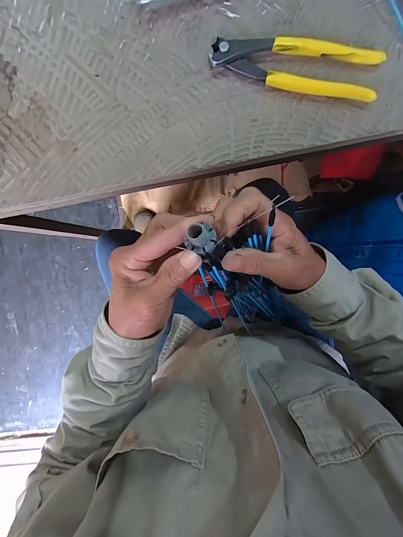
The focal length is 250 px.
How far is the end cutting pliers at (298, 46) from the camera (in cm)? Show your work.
Edge pixels: (210, 63), (375, 91)
Real span across the line of sight ≈ 16.7 cm
Apparent span = √((375 - 210)² + (91 - 63)²) = 167 px
Depth = focal length · real span / apparent span = 250 · 16.7 / 167 = 25.0 cm
